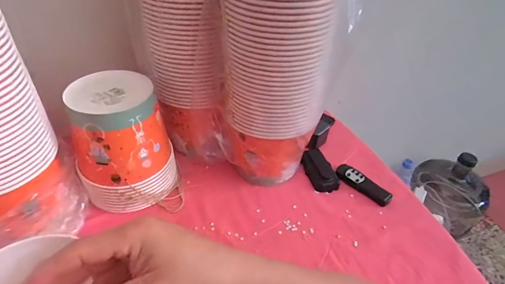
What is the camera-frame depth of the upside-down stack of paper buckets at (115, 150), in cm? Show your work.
Edge pixels: (107, 70), (136, 211)
Physical size across the line of sight: about 24.4 cm
Size in the image = sqrt((136 - 107)^2 + (211 - 70)^2) = 144 px
Focal length: about 320 px
Distance from the camera = focal length * physical size / size in the image = 320 * 24.4 / 144 = 54.2 cm
